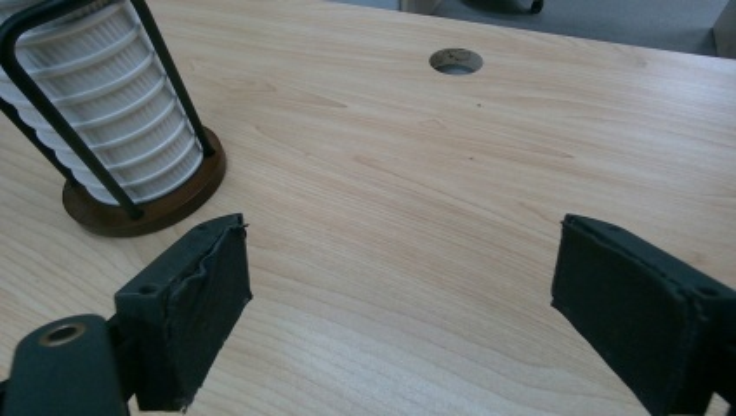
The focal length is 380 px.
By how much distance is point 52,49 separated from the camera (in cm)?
16.7

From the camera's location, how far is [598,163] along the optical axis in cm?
25.7

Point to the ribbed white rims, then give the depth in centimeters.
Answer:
(111, 111), 19.6 centimeters

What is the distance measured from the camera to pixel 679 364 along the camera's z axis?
0.204 feet

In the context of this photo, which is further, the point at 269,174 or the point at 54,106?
the point at 269,174

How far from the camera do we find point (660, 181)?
244 mm

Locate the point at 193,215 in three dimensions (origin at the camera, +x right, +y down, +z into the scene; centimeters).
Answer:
(-11.4, 0.5, 24.6)

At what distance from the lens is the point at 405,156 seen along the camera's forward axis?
272mm

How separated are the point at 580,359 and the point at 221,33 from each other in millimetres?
444

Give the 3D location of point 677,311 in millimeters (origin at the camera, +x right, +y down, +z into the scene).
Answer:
(51, 17, 62)

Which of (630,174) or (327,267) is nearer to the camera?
(327,267)

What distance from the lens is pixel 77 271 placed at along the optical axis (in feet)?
0.731

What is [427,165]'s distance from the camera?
0.264 meters

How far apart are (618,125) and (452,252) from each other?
17.7 centimetres

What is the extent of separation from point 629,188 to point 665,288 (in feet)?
0.702

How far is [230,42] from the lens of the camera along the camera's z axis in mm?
401

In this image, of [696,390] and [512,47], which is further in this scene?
[512,47]

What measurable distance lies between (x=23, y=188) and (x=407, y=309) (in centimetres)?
28.8
